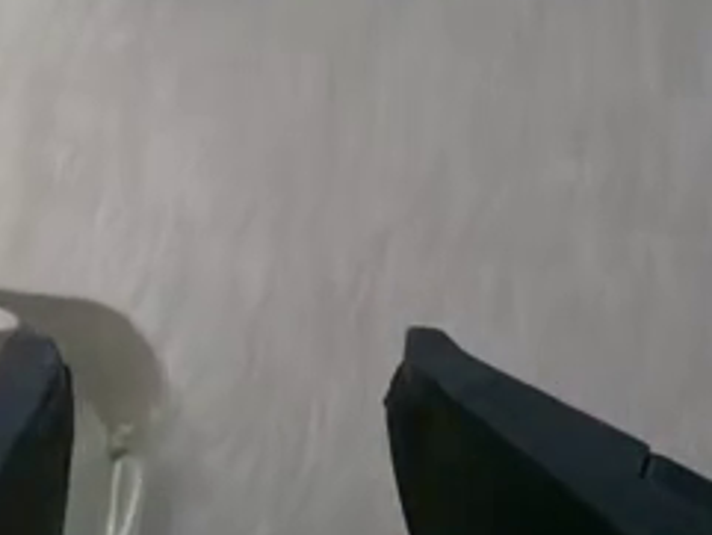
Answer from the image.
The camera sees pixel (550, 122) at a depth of 39.4 centimeters.
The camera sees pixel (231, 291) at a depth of 32.8 centimeters.
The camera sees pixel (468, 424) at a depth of 8.7 centimeters.
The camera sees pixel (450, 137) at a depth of 37.7 centimeters.
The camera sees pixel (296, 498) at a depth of 31.2 centimeters.
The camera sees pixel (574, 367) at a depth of 36.1 centimeters.
